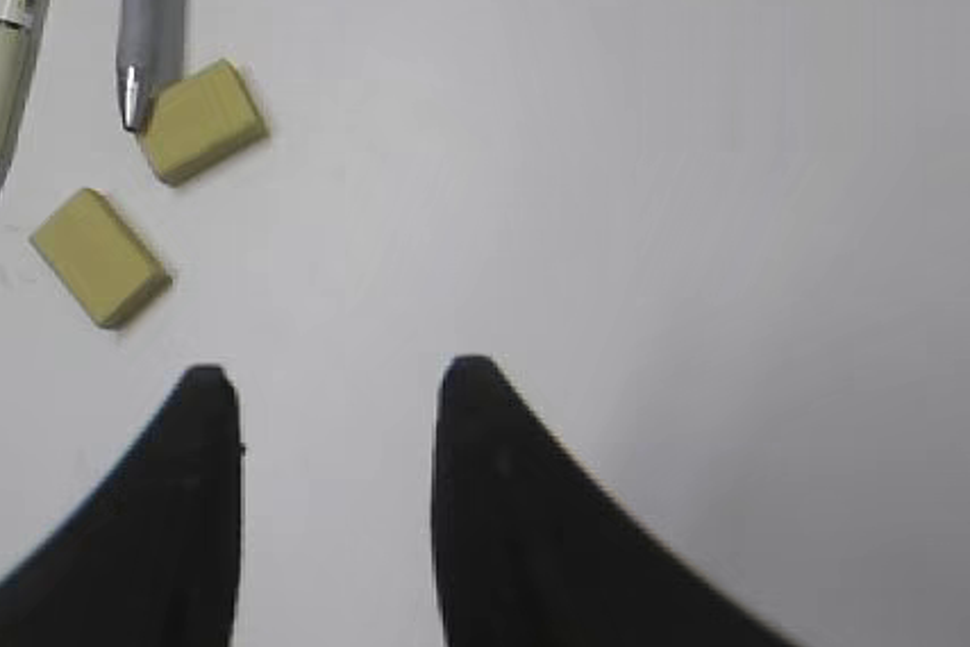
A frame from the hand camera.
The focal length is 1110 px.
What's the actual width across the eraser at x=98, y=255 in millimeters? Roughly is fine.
~22mm
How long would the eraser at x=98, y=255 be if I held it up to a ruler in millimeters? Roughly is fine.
~33mm
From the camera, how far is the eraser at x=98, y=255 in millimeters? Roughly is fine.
~279mm
